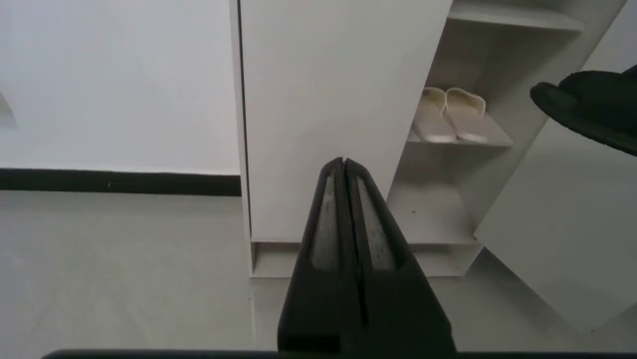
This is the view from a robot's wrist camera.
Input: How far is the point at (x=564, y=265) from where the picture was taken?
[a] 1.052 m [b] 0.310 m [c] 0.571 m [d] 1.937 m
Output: c
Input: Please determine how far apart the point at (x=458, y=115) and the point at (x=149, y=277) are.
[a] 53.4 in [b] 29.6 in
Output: b
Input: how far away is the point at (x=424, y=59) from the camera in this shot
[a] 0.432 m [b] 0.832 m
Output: a
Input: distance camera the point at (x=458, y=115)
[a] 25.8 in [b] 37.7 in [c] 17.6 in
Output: a
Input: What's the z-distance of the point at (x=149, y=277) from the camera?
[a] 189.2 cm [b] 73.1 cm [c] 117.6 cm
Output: b
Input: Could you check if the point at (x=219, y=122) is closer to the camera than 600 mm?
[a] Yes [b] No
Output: b
